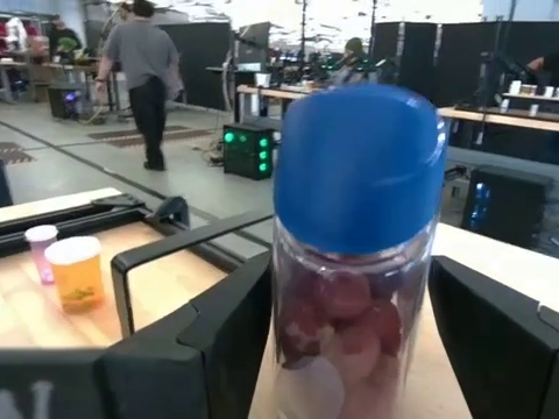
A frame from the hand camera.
distance from camera to the white cap @ column 40, row 233? Answer: Roughly 15.8 in.
How far is the white cap @ column 40, row 233 laterally from where the fingertips are? Answer: Left 12.3 in.
